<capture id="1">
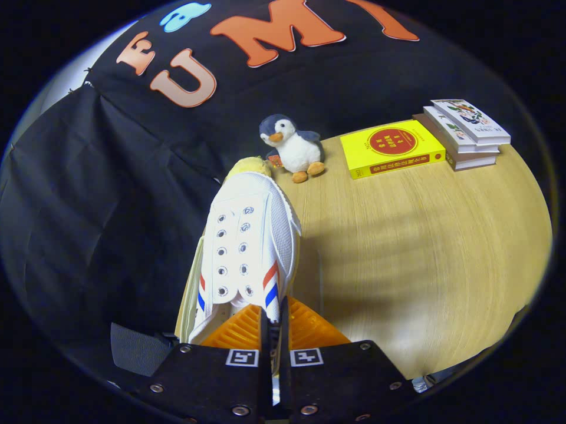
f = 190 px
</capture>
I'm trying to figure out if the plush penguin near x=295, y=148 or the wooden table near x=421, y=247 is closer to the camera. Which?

The wooden table

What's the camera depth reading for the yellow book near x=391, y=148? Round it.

Roughly 41cm

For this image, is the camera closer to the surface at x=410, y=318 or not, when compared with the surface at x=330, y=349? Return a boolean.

False

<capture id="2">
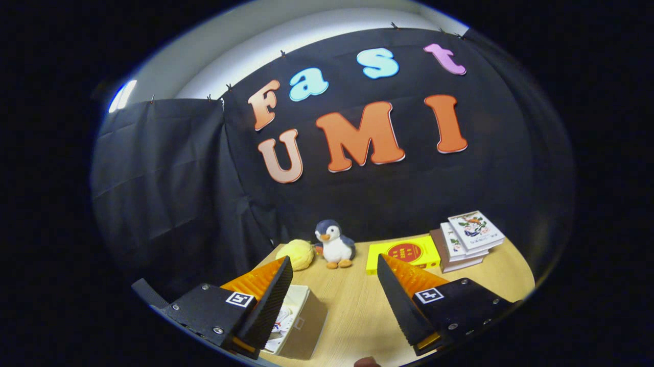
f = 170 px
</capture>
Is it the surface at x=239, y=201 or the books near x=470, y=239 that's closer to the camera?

The books near x=470, y=239

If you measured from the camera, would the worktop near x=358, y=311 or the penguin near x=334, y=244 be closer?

The worktop

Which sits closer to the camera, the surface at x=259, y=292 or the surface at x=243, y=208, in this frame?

The surface at x=259, y=292

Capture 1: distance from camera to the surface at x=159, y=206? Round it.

Roughly 88cm

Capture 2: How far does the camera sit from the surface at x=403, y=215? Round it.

Roughly 73cm

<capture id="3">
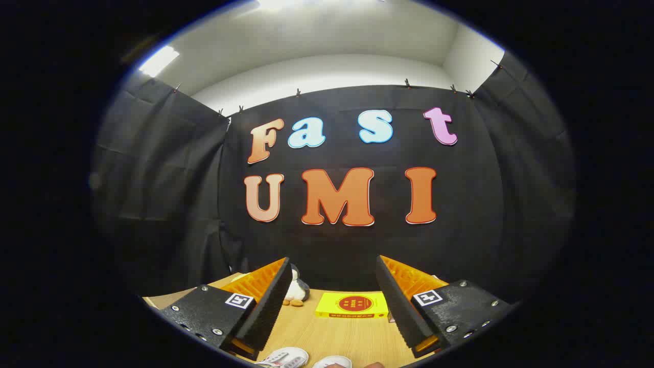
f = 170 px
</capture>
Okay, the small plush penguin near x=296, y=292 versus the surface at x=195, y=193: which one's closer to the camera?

The small plush penguin near x=296, y=292

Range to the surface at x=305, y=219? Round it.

Roughly 84cm

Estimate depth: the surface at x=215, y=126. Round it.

Roughly 112cm

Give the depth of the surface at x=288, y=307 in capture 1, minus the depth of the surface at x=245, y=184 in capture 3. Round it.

-91cm

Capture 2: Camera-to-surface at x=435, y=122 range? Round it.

Roughly 56cm

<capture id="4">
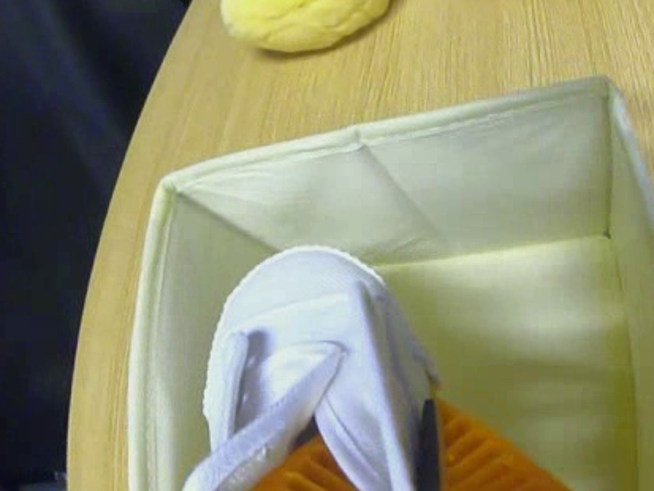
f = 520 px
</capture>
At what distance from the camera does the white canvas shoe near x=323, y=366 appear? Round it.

Roughly 13cm

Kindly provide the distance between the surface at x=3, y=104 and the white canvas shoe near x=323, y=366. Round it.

Roughly 83cm

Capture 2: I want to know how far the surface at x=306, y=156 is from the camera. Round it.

Roughly 86cm

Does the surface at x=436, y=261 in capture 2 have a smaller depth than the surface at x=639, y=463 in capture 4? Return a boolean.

False

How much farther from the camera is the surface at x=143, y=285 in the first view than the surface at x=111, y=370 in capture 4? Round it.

25cm

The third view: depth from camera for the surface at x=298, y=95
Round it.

Roughly 103cm

